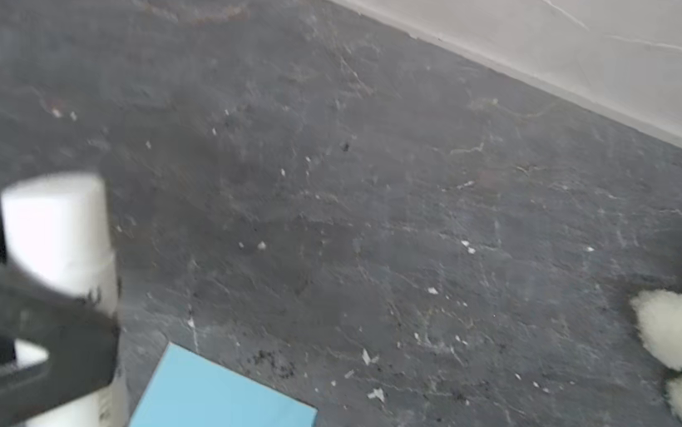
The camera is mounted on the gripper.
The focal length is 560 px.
What's the range from the camera to the spot at (317, 13)? Tell me briefly. -> 59.0 centimetres, roughly.
Which is the more faraway one, the spot at (466, 61) or the spot at (263, 361)? Tell me briefly. -> The spot at (466, 61) lies farther out.
Depth reading at the spot at (462, 194)? Tell me briefly. -> Somewhere near 50.3 centimetres.
I'd like the distance from the camera to the spot at (353, 69). Tell me briefly. -> I'd say 55.7 centimetres.
How far from the camera would you say the spot at (106, 133) is? Tell me briefly. -> 46.8 centimetres or so.
Less than 100 centimetres between the lens and the spot at (488, 109)? -> yes
